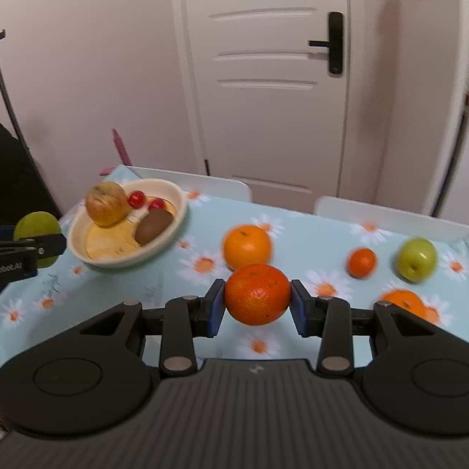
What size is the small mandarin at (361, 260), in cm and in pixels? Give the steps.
True size: about 3.9 cm
Edges: (354, 278), (368, 248)
Size in pixels = sqrt((368 - 354)^2 + (278 - 248)^2) = 33 px
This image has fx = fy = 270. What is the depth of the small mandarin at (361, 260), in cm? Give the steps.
Distance = focal length * true size / size in pixels = 270 * 3.9 / 33 = 31.9 cm
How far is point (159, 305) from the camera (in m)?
0.295
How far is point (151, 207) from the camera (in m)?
0.402
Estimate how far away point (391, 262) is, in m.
0.320
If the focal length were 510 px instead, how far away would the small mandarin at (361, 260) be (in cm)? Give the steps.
Distance = focal length * true size / size in pixels = 510 * 3.9 / 33 = 60.3 cm
